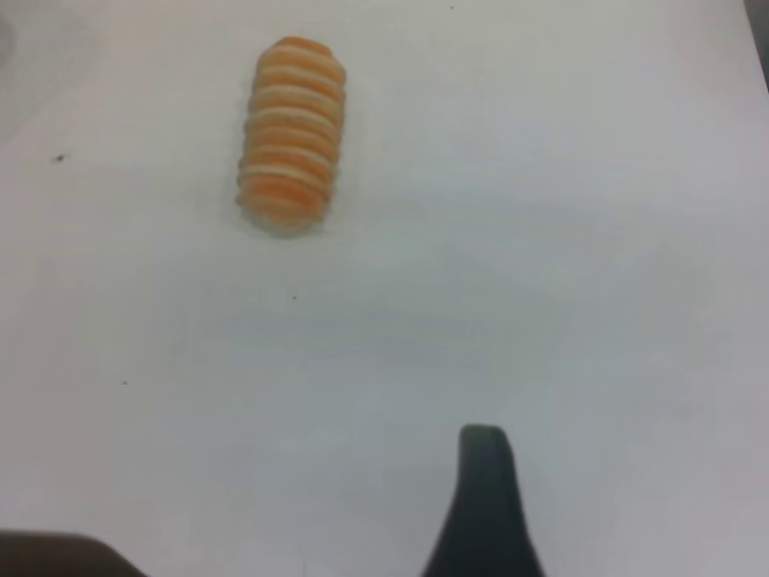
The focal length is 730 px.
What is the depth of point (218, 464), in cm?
41.3
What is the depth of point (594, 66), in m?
0.558
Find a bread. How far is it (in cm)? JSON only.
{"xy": [292, 132], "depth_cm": 46.3}
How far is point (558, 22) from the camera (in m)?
0.576
